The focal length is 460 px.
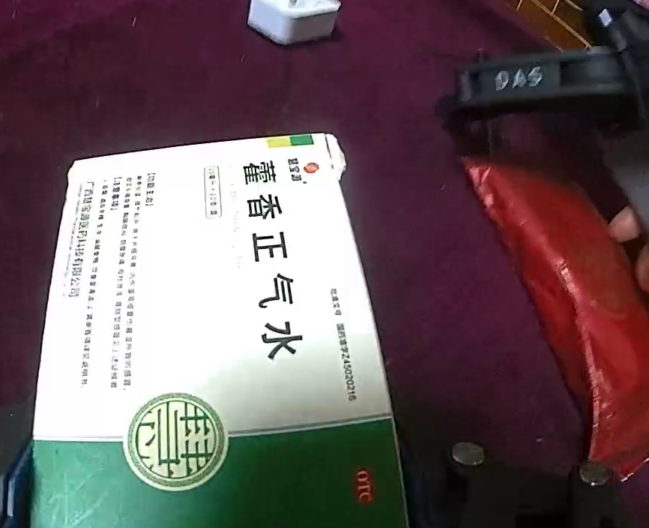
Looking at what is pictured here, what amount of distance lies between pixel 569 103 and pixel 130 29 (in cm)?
24.1

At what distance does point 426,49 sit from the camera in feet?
1.01

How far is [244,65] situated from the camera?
235mm

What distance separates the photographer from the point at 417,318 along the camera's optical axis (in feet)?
0.56

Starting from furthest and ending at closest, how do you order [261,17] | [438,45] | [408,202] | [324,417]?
1. [438,45]
2. [261,17]
3. [408,202]
4. [324,417]

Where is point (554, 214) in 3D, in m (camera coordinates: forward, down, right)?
(0.205, -0.022, 0.114)

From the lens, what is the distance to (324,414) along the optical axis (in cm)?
8.1

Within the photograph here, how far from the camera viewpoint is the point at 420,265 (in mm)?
187

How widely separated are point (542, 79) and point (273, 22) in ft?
0.52

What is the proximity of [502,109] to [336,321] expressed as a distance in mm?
164

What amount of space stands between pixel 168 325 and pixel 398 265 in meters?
0.12

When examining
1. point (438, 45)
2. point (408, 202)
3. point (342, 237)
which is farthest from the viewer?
point (438, 45)

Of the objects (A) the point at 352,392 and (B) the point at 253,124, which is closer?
(A) the point at 352,392

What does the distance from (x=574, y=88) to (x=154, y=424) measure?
19.0 centimetres

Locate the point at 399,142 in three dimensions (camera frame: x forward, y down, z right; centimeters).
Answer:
(23.1, -6.1, 4.0)

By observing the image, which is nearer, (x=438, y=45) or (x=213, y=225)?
(x=213, y=225)

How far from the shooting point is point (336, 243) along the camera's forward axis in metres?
0.10

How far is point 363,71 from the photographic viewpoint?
263mm

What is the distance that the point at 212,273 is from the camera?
0.09 meters

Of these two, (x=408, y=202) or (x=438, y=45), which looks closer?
(x=408, y=202)

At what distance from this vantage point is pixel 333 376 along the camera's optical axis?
0.09 m

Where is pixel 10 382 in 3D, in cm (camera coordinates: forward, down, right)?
(11.4, 3.8, -9.3)

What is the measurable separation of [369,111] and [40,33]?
0.660 feet
